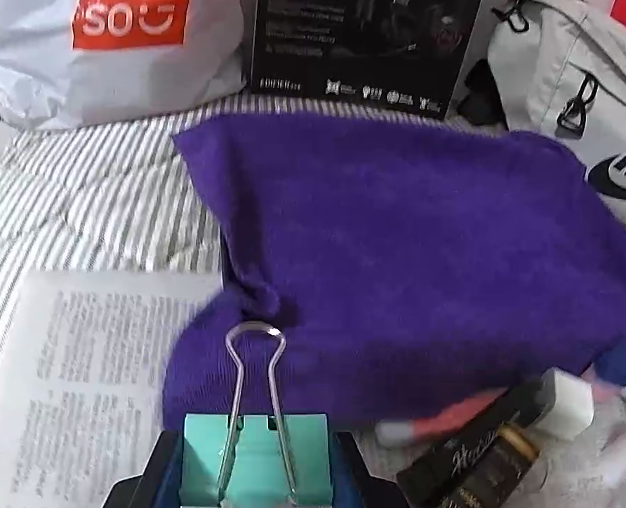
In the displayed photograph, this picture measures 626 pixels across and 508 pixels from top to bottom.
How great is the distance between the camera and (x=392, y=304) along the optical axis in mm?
233

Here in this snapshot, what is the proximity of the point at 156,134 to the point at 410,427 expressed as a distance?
0.984ft

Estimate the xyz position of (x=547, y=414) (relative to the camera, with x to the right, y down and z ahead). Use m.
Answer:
(0.123, 0.074, 0.185)

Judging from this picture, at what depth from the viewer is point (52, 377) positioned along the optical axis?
0.17 m

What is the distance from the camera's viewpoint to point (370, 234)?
27.4 centimetres

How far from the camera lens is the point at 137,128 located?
34.8 cm

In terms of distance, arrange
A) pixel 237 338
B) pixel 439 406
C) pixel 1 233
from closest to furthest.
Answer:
1. pixel 237 338
2. pixel 439 406
3. pixel 1 233

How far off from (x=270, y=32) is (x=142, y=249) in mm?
253

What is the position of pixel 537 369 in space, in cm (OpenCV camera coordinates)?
(11.9, 5.4, 19.8)

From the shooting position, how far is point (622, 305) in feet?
0.92

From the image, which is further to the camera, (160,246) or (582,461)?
(160,246)

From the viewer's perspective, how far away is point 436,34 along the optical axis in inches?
14.93

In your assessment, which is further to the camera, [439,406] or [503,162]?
[503,162]

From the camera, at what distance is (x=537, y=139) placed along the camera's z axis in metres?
0.38

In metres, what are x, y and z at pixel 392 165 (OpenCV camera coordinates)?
(0.064, -0.072, 0.336)

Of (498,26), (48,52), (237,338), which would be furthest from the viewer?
(498,26)

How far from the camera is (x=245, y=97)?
412mm

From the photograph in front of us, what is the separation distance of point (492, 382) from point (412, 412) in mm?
47

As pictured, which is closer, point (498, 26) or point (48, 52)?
point (48, 52)

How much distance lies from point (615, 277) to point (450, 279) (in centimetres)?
17.9

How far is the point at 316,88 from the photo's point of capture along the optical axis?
0.42 meters

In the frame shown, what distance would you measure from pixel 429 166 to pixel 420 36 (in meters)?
0.15

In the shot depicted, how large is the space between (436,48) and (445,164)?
0.461 ft
